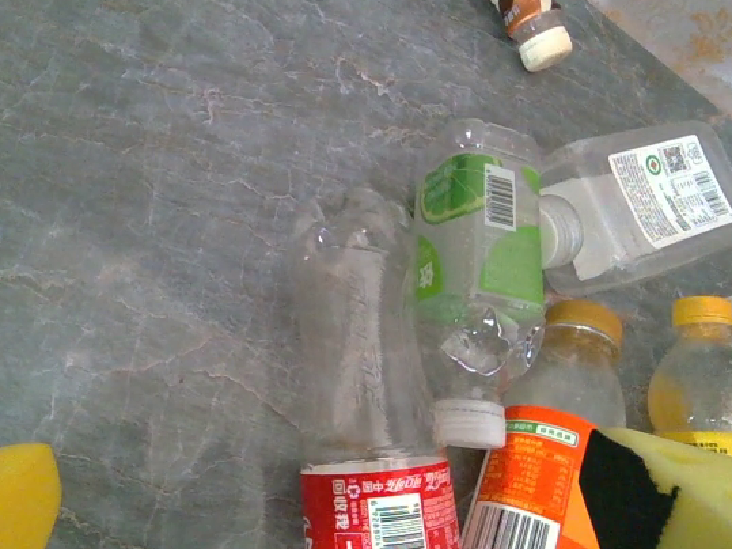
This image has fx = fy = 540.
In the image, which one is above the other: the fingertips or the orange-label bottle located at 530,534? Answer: the fingertips
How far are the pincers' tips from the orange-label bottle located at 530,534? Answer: 0.165m
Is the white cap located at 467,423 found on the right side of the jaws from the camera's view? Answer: yep
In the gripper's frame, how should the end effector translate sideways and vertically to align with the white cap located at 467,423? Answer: right 0.067m; down 0.096m
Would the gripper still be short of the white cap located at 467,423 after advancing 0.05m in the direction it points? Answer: yep
